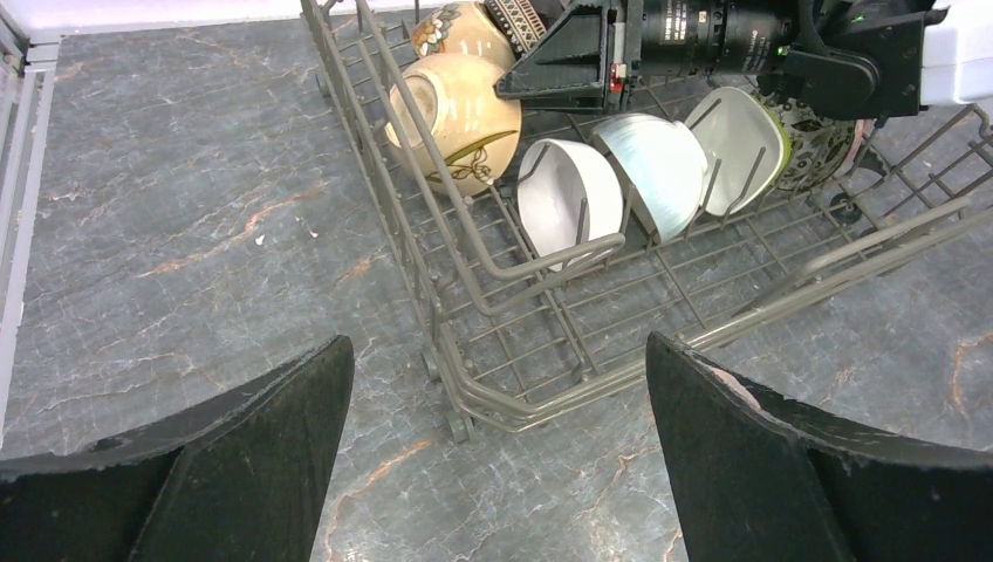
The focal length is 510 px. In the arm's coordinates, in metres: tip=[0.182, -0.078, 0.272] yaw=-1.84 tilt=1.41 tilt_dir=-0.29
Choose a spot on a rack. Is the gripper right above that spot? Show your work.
Rack: at (535, 333)
Spot straight below the gripper: (464, 486)
Error right in the image ≈ 0.058 m
Error up in the image ≈ 0.127 m
Image right, in the arm's axes = (cos(yaw), sin(yaw)) = (cos(-1.84), sin(-1.84)) = (-0.266, -0.964)
Image up, in the arm's axes = (-sin(yaw), cos(yaw)) = (0.964, -0.266)
Move = error right × image right + error up × image up = 0.058 × (-0.266, -0.964) + 0.127 × (0.964, -0.266) = (0.107, -0.090) m
New position = tip + move = (0.182, -0.078) + (0.107, -0.090) = (0.289, -0.168) m
Distance to move = √(0.107² + (-0.090)²) = 0.140 m
Lined up (within 0.02 m)? 0.140 ≥ 0.02, so no
